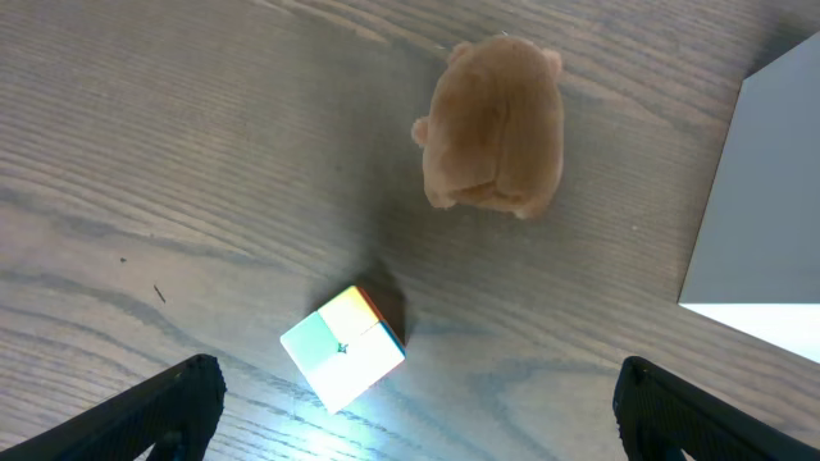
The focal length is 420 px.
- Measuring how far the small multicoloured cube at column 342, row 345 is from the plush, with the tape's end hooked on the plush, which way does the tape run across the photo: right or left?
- left
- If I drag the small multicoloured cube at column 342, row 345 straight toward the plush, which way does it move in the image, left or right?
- right
